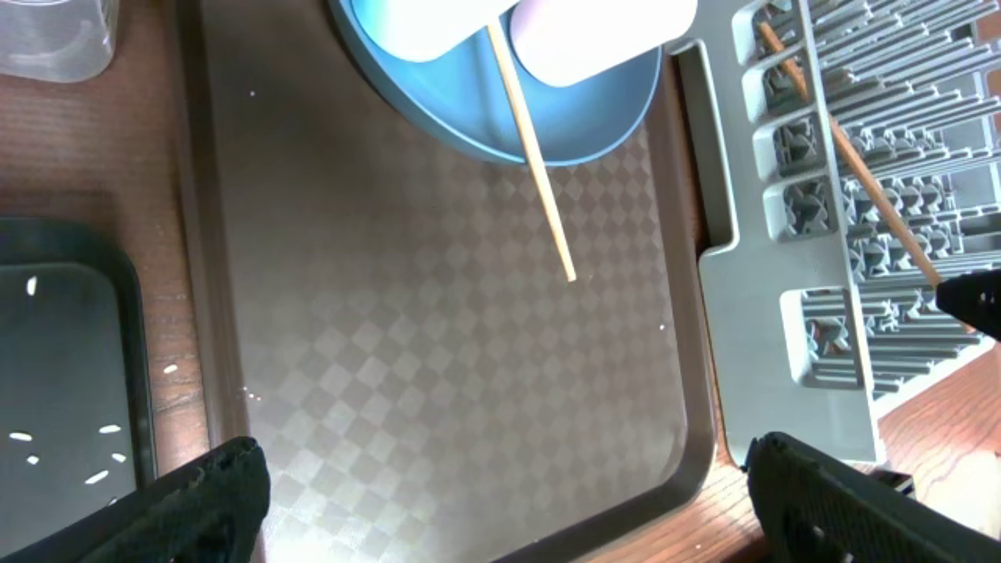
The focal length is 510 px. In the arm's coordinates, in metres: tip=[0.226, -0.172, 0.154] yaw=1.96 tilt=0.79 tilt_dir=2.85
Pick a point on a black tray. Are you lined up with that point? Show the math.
Black tray: at (74, 388)
Where the gripper would land if lowered vertically: (310, 394)
Gap right in the image ≈ -0.083 m
Gap up in the image ≈ 0.005 m
Image right, in the arm's axes = (cos(yaw), sin(yaw)) = (cos(1.96), sin(1.96)) = (-0.379, 0.925)
Image up, in the arm's axes = (-sin(yaw), cos(yaw)) = (-0.925, -0.379)
Move = gap right × image right + gap up × image up = -0.083 × (-0.379, 0.925) + 0.005 × (-0.925, -0.379) = (0.027, -0.079) m
Target = tip + move = (0.226, -0.172) + (0.027, -0.079) = (0.253, -0.251) m
Length of the move = √(0.027² + (-0.079)²) = 0.083 m
Lined up (within 0.02 m)? 0.083 ≥ 0.02, so no
